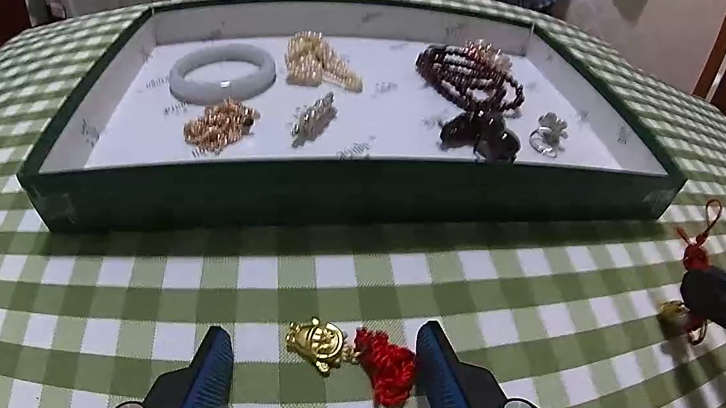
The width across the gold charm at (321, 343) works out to 0.6 inches.
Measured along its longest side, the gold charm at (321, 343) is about 0.8 inches.
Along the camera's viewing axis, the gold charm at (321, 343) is 5.0 inches out.
